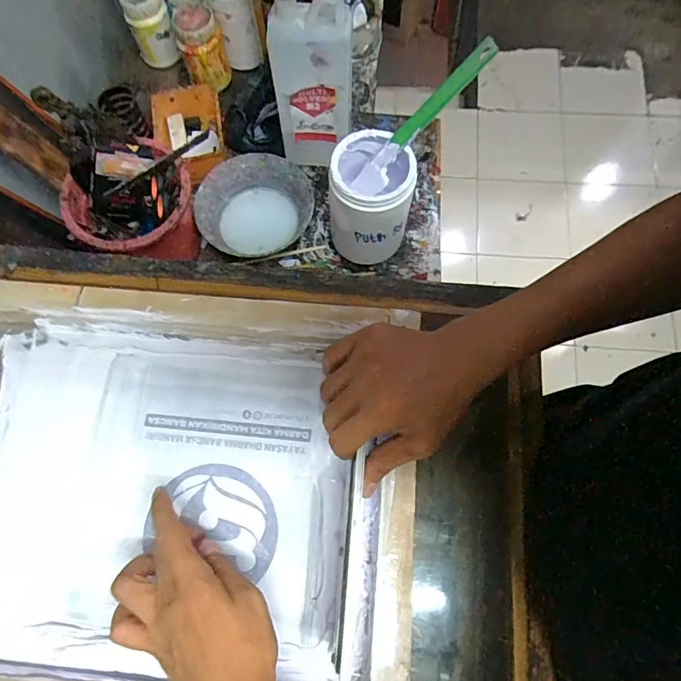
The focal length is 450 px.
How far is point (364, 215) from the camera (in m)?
0.530
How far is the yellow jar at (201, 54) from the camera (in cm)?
68.8
